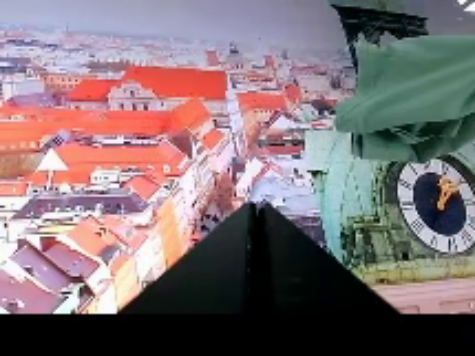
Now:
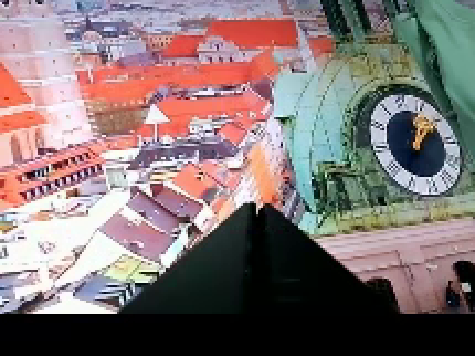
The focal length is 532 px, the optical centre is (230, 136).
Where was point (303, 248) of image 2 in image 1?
on the gripper
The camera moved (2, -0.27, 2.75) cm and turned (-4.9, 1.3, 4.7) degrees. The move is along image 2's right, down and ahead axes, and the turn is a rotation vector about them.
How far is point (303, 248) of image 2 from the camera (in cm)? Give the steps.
Match in image 1: it moves with the camera, so can't triangulate
Estimated depth ≈ 13.6 cm
